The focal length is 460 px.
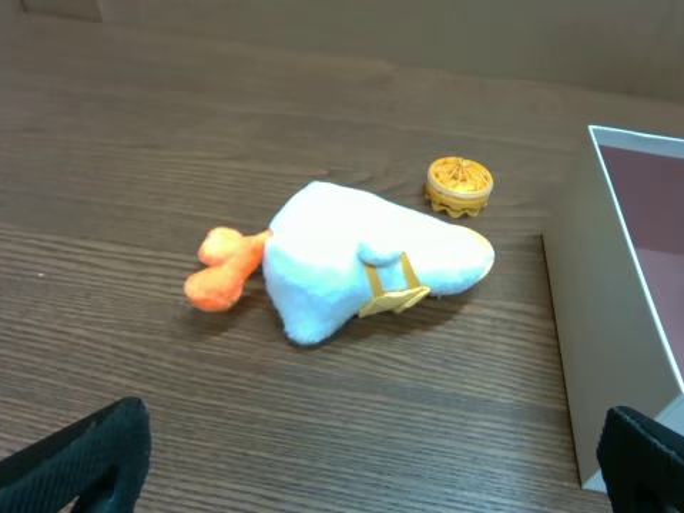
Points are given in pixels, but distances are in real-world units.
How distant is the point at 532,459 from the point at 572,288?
10.2 cm

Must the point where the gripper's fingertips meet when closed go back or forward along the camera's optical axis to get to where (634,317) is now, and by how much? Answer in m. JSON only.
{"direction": "forward", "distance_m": 0.091}

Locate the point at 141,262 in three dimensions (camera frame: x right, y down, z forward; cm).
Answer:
(-13.0, 0.4, 31.2)

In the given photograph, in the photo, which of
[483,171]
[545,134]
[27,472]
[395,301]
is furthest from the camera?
[545,134]

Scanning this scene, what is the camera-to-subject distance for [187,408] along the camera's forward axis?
0.240m

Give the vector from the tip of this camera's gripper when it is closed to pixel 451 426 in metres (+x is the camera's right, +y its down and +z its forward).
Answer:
(0.049, 0.053, 0.138)

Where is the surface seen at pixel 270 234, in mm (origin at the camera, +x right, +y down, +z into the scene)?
(-38, -12, 250)

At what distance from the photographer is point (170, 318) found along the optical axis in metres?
0.281

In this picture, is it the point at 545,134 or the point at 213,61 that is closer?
the point at 545,134

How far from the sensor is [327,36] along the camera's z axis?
1.839 feet

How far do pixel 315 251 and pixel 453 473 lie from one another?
12.7 cm

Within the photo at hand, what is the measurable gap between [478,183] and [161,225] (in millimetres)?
235

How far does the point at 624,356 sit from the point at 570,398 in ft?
0.204

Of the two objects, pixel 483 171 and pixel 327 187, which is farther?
pixel 483 171

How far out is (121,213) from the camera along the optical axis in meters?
0.348

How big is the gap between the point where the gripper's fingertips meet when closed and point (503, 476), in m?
0.157

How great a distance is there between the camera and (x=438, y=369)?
25.8 cm

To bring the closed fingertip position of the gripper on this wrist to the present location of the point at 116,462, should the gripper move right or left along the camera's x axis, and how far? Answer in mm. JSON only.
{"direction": "left", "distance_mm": 48}

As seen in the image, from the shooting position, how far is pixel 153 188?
1.216ft

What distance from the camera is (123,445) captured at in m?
0.089

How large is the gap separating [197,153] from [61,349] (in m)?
0.202

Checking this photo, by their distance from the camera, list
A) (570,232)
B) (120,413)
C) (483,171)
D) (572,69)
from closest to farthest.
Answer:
(120,413) < (570,232) < (483,171) < (572,69)

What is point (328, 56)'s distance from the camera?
56.6 centimetres

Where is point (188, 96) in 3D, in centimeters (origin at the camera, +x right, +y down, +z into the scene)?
(-15.4, -16.2, 48.0)

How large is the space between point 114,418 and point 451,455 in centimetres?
17.9

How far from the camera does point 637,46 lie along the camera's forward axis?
49.4 centimetres

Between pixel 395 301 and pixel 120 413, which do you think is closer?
pixel 120 413
